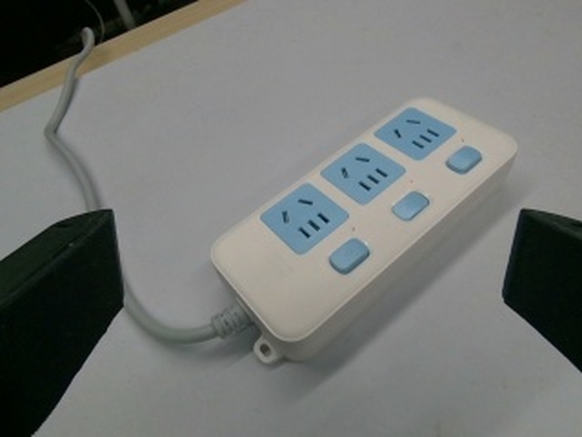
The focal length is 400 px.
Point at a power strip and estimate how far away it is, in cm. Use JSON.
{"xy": [371, 219], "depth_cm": 19.4}
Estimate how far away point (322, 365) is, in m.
0.185
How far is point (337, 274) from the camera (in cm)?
17.9
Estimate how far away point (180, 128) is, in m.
0.310
